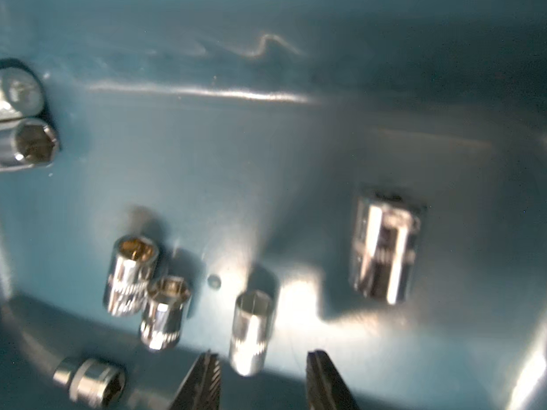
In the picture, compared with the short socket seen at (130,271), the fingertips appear lower.
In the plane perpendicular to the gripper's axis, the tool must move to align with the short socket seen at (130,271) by 5.0 cm left and 2.0 cm up.
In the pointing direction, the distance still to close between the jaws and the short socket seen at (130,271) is 2.2 cm.
